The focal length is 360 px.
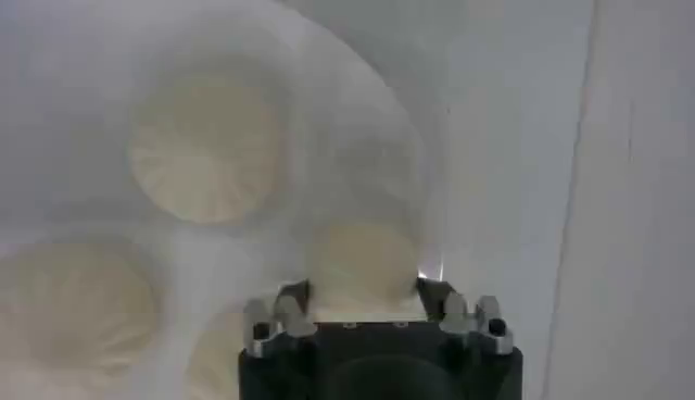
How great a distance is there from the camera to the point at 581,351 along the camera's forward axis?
333 mm

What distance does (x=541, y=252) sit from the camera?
319 mm

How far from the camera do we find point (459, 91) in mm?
268

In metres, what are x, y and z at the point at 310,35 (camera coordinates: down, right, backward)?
(-0.095, -0.023, -0.198)

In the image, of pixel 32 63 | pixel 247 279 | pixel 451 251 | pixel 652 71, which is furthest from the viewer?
pixel 652 71

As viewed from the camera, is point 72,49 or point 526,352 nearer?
point 72,49

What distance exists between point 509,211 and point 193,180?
0.25 meters

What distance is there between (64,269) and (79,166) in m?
0.05

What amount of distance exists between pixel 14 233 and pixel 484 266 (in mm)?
306

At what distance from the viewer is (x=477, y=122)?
27.7 centimetres

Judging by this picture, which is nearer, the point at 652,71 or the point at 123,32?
the point at 123,32

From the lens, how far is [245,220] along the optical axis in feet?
0.70

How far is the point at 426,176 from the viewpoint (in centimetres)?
25.4

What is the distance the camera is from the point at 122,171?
0.611 feet

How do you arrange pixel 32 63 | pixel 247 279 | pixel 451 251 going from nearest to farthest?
1. pixel 32 63
2. pixel 247 279
3. pixel 451 251

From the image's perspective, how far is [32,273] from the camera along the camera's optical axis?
0.571 feet

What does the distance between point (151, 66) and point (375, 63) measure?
13.5 cm

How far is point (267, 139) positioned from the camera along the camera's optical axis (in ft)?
0.69

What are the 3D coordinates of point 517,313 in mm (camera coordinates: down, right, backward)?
(97, 150, -316)

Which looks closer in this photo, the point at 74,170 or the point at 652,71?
the point at 74,170

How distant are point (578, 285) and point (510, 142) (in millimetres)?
156

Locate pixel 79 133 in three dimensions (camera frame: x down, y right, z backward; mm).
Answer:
(-36, -136, -175)

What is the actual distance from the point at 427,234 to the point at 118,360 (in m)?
0.21
